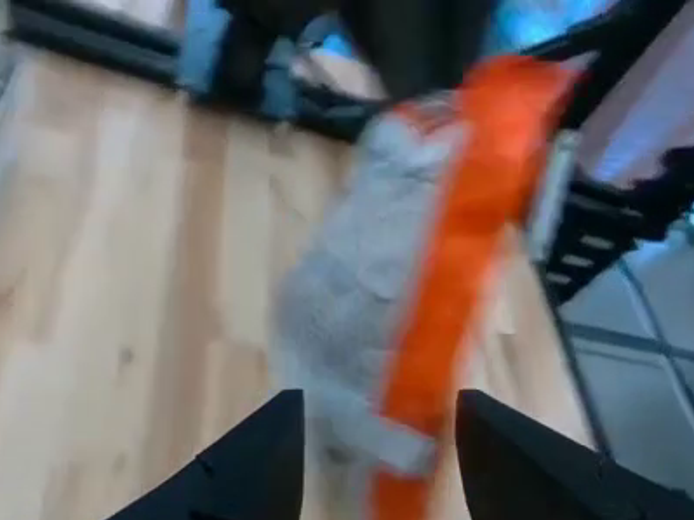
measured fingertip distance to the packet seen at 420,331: 2cm
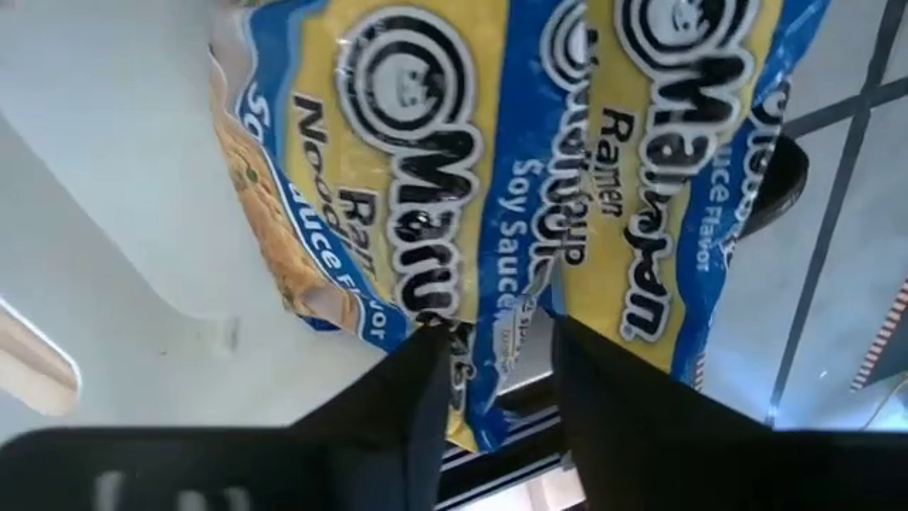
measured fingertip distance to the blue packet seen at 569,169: 5cm
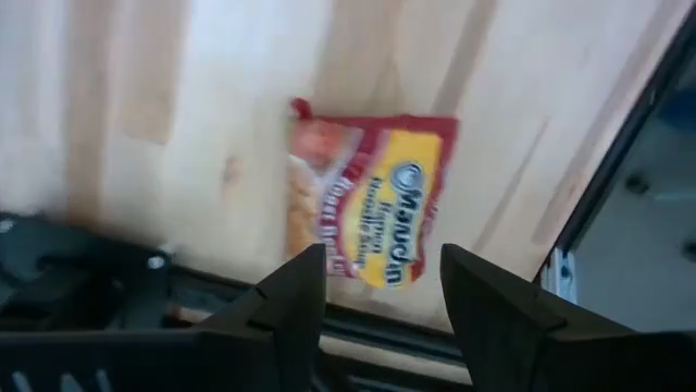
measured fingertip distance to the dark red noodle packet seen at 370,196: 12cm
